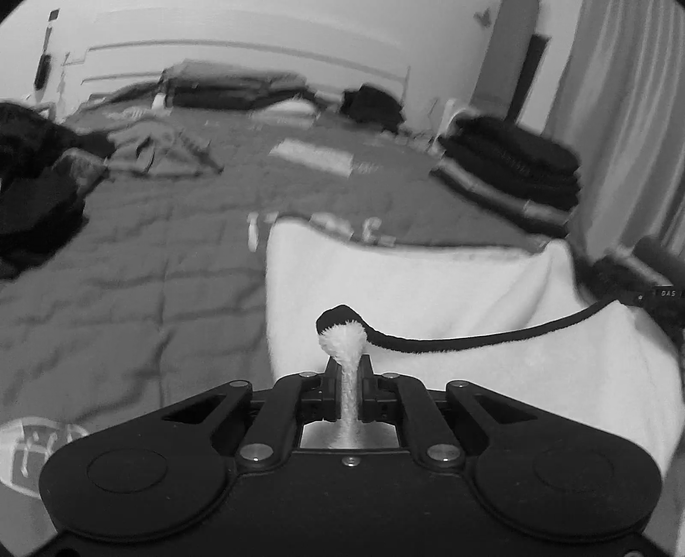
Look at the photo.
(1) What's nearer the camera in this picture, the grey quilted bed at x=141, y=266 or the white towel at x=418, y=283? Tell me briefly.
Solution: Looks like the grey quilted bed.
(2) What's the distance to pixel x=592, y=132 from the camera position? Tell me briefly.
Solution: Approximately 112.3cm.
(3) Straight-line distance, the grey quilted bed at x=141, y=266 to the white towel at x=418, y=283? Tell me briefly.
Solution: Around 26.8cm, point to point.
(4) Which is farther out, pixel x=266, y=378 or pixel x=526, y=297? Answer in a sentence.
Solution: Pixel x=526, y=297 is farther.
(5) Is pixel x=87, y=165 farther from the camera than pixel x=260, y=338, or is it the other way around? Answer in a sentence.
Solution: I'd go with pixel x=87, y=165.
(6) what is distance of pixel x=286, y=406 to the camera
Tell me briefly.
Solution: Around 8.1cm.
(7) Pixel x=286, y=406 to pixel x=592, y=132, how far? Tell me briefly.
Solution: Close to 178.3cm.
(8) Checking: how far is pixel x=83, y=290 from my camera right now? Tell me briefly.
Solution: About 20.0cm from the camera.
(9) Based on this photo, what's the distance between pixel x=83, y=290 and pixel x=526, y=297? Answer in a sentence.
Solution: It's about 44.3cm.
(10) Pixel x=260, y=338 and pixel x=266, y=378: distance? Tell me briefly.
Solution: ~3.7cm
